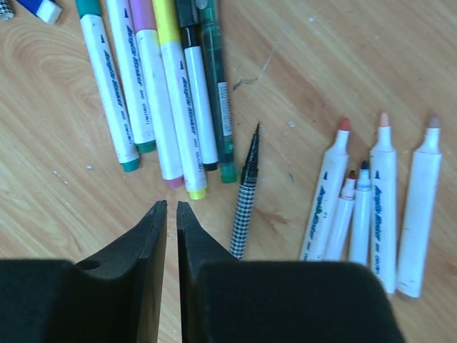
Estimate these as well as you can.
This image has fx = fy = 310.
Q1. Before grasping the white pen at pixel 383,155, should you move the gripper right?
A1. Yes.

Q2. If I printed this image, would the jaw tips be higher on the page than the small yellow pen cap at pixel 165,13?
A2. No.

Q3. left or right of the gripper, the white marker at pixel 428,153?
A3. right

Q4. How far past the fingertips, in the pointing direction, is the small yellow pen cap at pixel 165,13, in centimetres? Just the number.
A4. 9.0

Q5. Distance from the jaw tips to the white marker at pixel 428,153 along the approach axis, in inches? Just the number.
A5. 1.2

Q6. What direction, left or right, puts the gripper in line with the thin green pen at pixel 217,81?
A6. right

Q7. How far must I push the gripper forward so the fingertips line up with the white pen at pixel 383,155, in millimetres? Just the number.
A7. 32

